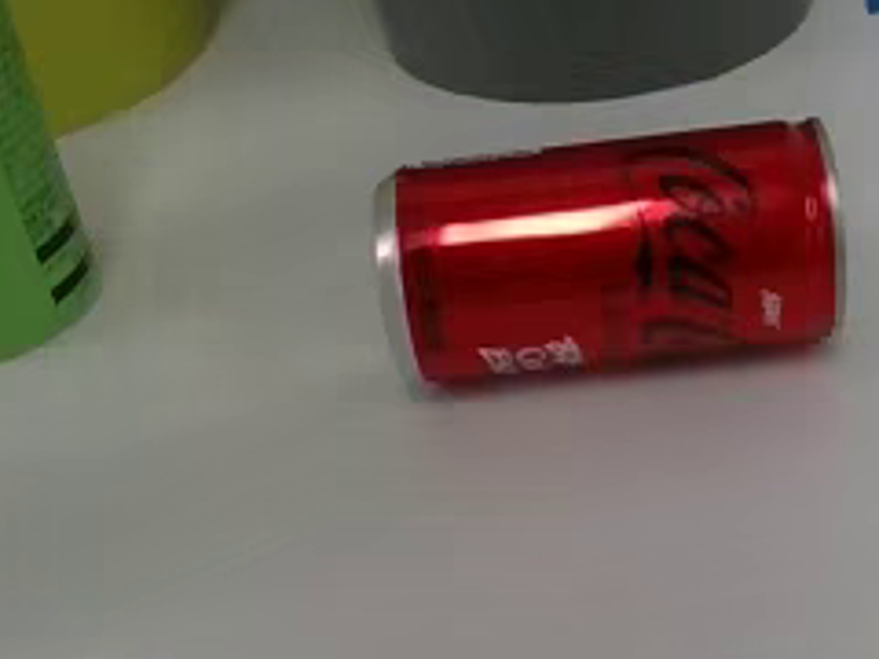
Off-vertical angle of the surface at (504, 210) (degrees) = 60
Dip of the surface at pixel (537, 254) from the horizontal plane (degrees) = 61
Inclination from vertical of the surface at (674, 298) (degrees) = 3
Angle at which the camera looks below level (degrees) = 33
